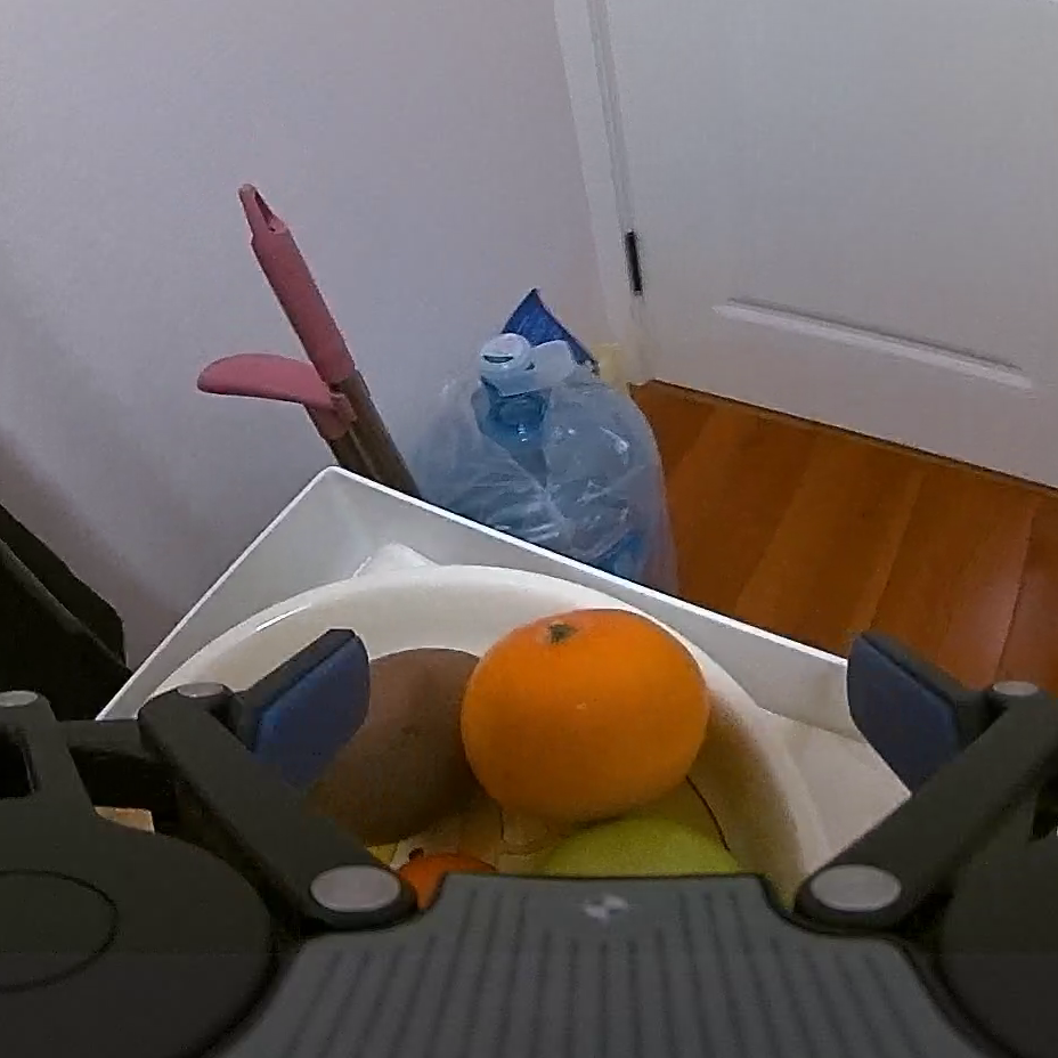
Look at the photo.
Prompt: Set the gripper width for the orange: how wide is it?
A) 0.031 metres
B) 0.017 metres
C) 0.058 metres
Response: C)

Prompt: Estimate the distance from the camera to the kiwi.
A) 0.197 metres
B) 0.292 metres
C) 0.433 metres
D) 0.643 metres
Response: A)

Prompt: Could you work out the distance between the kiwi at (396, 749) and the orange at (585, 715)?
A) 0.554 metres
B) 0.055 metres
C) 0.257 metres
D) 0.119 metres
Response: B)

